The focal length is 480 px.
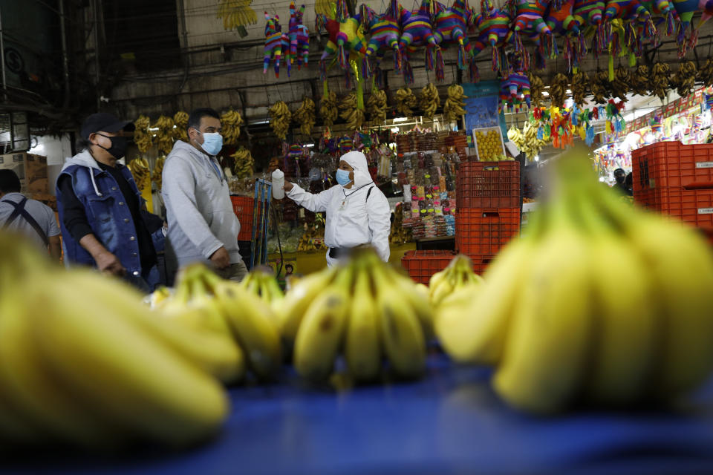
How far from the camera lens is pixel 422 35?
5.94 meters

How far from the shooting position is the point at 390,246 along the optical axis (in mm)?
6762

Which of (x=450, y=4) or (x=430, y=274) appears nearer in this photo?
(x=430, y=274)

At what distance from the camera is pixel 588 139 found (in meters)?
8.84

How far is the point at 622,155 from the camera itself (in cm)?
1058

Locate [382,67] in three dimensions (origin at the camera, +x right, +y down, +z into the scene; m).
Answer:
(0.41, -2.72, 7.74)

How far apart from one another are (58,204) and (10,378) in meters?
2.94

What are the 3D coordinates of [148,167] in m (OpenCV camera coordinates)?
(-3.24, -1.09, 7.51)

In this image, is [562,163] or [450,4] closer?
[562,163]

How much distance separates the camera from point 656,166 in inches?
193

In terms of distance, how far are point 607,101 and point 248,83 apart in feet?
19.2

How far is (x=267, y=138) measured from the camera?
8.30 metres

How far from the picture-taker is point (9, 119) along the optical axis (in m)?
7.72

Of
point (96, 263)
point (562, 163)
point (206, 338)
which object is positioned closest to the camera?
point (562, 163)

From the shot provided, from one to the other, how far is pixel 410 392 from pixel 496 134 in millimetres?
6892

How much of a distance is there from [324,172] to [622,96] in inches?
189

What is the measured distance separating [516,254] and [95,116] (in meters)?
3.30

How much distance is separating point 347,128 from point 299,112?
3.49 ft

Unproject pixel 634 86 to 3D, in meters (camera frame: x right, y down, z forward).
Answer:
(4.31, -2.34, 7.48)

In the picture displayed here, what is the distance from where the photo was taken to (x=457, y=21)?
6016 mm

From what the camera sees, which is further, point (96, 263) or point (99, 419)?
point (96, 263)

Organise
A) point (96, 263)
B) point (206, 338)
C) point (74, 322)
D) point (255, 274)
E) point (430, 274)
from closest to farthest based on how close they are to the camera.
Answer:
point (74, 322) < point (206, 338) < point (255, 274) < point (96, 263) < point (430, 274)

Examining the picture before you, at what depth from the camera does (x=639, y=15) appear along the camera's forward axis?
555cm
